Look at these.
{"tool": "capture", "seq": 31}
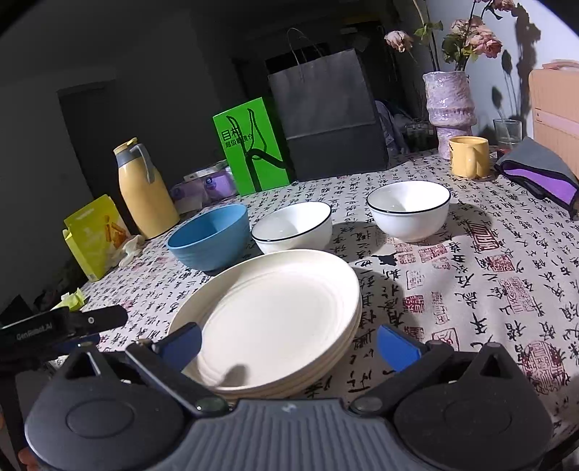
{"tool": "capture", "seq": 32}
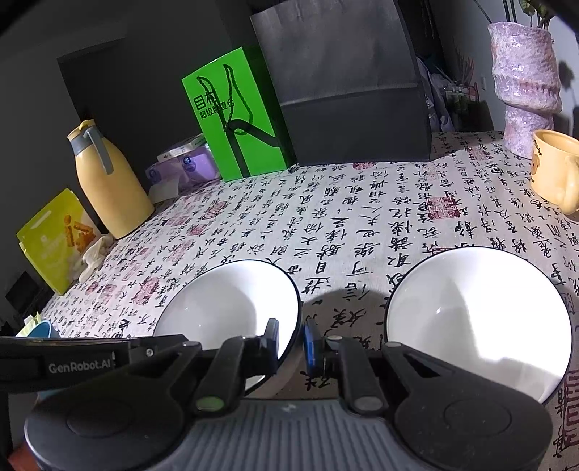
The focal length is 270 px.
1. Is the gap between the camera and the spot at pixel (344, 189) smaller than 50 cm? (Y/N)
Y.
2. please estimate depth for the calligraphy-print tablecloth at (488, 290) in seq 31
22.5 cm, roughly.
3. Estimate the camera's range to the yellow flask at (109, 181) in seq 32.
It's roughly 51.8 cm from the lens.
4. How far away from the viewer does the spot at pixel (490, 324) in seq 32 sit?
That's 14.6 cm.
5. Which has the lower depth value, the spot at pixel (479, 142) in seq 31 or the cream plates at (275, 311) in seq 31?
The cream plates at (275, 311) in seq 31 sits closer.
